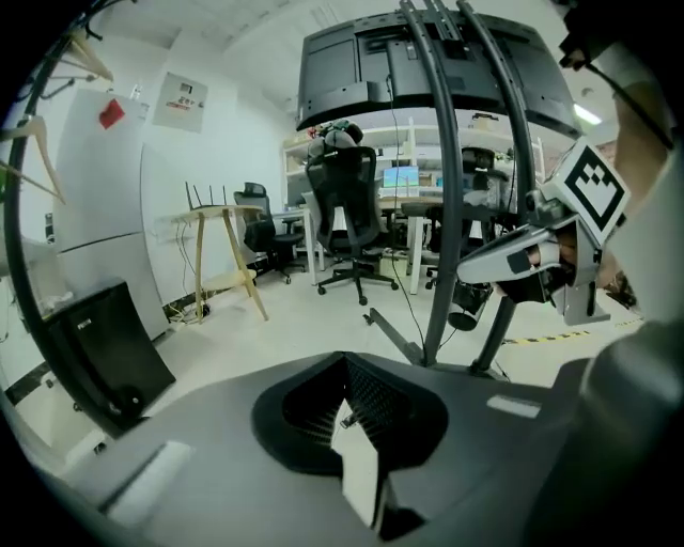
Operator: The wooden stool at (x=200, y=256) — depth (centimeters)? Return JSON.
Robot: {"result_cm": 83.2}
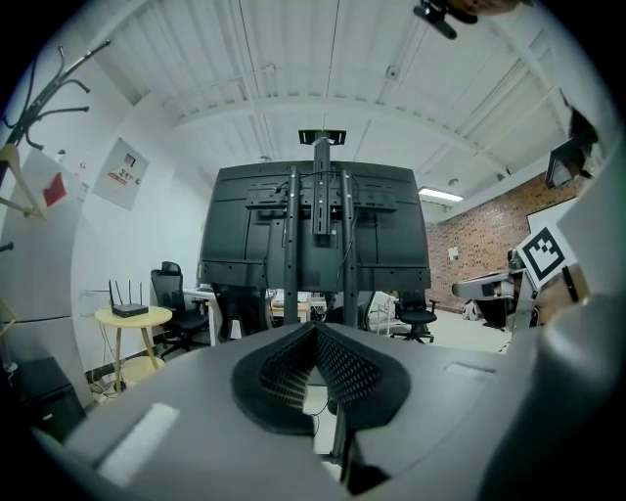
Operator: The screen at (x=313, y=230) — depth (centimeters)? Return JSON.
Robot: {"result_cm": 55.7}
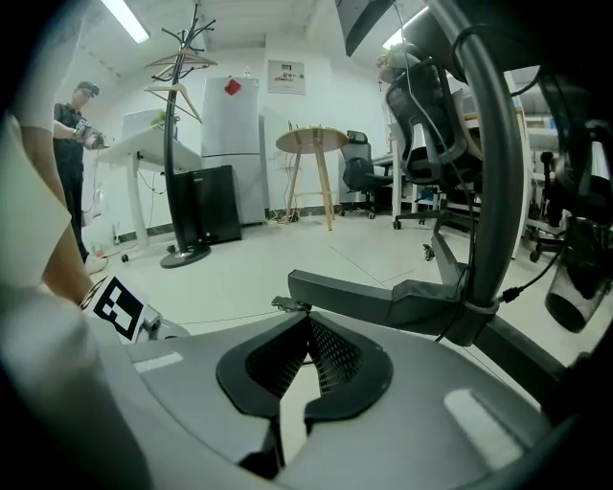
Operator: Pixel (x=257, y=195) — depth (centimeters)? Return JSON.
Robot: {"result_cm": 127.5}
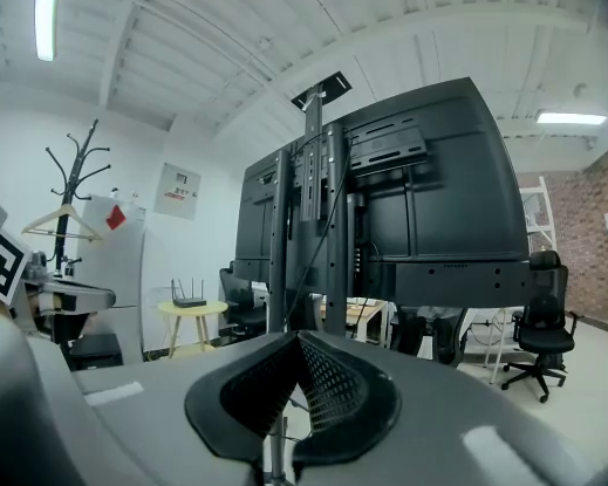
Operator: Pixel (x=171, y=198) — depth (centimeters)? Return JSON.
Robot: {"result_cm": 164.3}
